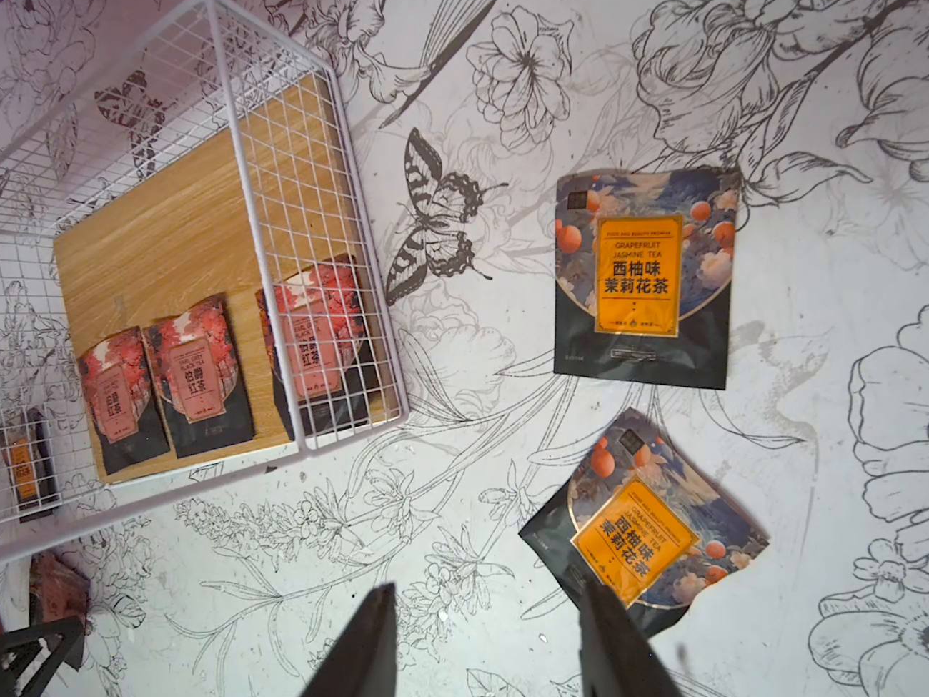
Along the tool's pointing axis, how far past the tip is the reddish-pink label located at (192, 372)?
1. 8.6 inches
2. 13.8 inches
1
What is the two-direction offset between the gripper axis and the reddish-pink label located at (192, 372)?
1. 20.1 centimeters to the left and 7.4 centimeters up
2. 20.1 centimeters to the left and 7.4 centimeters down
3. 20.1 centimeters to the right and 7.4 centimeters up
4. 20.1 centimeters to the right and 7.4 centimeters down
2
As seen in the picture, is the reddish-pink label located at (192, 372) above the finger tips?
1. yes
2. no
1
